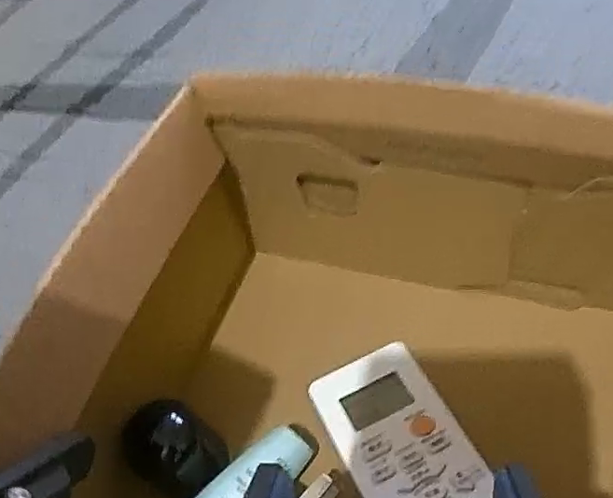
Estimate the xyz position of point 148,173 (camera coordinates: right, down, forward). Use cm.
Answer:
(-6.3, -3.1, 22.3)

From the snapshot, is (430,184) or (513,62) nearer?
(430,184)

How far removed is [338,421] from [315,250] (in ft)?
0.327

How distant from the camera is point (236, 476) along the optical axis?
8.37 inches

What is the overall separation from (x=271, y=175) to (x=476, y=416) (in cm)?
14.4

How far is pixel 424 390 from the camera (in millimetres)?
228

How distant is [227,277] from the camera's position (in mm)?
291

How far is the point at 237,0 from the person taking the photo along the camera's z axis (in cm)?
56.8

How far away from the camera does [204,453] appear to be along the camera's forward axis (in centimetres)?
22.2

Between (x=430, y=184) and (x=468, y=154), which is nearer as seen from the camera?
(x=468, y=154)

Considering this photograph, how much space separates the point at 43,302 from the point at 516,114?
17.7cm

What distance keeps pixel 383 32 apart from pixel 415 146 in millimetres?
280

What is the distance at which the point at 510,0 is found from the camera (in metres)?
0.470

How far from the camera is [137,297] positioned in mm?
219

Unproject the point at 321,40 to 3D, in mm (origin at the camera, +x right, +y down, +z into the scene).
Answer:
(8, -179, 472)

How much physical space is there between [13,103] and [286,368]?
18.47 inches

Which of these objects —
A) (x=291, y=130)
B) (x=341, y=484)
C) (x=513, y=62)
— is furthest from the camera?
(x=513, y=62)

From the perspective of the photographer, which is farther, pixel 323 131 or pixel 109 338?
pixel 323 131

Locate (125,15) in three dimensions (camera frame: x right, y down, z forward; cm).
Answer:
(-21.9, -27.9, 61.9)

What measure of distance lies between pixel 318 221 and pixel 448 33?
0.841ft

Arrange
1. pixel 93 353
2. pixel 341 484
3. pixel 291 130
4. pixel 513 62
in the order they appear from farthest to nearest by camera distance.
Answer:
pixel 513 62, pixel 291 130, pixel 341 484, pixel 93 353

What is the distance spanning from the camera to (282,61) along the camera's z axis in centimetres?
46.3

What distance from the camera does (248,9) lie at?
1.797 feet
